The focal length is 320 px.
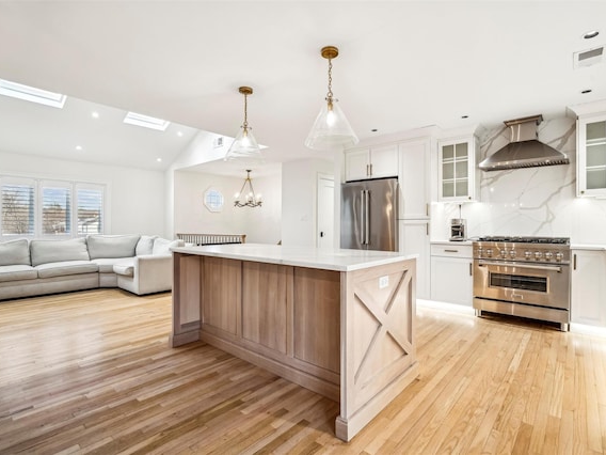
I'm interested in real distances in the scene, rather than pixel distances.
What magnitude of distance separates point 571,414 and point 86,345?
151 inches

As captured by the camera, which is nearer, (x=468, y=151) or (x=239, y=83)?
(x=239, y=83)

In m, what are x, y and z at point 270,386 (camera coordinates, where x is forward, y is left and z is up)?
(2.25, 0.22, -1.11)

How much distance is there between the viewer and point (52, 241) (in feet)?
19.3

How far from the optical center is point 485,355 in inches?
107

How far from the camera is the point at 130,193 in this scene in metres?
8.32

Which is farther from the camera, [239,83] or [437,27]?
[239,83]

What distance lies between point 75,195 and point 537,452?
29.1ft

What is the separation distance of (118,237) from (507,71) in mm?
6928

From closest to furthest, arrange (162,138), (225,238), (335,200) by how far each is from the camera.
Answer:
1. (335,200)
2. (162,138)
3. (225,238)

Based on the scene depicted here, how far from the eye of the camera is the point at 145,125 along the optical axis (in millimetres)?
7229

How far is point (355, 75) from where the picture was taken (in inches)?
109

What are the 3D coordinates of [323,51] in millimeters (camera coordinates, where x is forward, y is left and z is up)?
(2341, -158, 1296)

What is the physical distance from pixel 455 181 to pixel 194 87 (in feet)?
11.0

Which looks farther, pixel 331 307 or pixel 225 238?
pixel 225 238

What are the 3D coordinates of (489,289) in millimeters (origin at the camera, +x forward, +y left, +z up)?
(3686, -2223, -744)

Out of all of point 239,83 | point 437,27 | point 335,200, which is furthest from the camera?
point 335,200

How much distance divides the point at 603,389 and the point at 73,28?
14.4ft

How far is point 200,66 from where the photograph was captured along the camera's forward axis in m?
2.69

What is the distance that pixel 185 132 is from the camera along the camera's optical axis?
303 inches

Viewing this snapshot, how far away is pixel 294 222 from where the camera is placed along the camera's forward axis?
263 inches

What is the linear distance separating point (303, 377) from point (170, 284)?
3.87 metres

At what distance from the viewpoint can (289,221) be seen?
22.2ft
